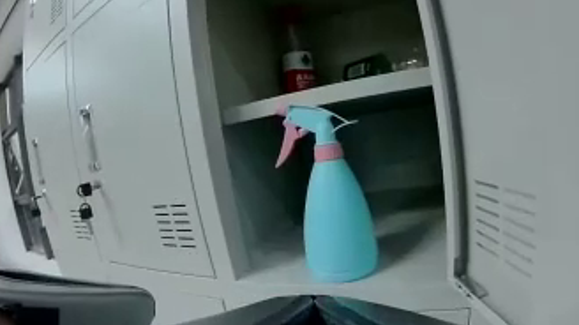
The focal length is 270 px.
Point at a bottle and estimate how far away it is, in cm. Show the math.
Position in the image: (338, 202)
Opposite edges: (305, 107), (345, 281)
Size in the image = sqrt((345 - 305)**2 + (281 - 107)**2) = 179 px
Real size ~ 19.1 cm
Distance from the camera = focal length * real size / size in the image = 270 * 19.1 / 179 = 28.8 cm
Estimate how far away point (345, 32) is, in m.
0.59
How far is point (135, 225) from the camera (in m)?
0.34
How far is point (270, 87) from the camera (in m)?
0.50
